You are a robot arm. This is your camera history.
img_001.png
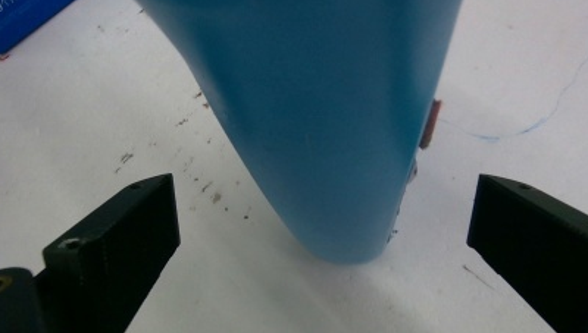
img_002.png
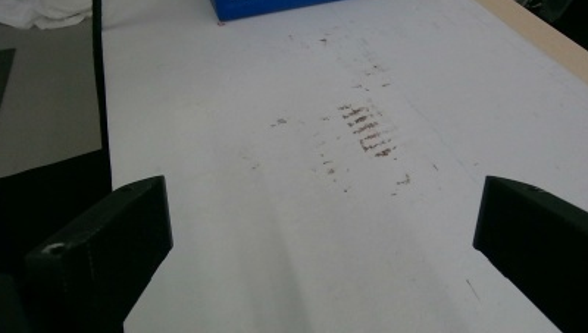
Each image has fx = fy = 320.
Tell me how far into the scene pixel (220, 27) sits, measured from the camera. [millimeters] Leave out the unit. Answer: 410
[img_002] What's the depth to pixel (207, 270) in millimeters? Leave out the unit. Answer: 237
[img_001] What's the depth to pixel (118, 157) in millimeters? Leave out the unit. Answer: 215
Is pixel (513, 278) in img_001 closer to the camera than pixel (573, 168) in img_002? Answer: yes
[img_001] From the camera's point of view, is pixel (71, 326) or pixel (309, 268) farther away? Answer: pixel (309, 268)
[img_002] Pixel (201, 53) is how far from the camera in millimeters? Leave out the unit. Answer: 381
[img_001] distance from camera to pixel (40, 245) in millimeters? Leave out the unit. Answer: 199
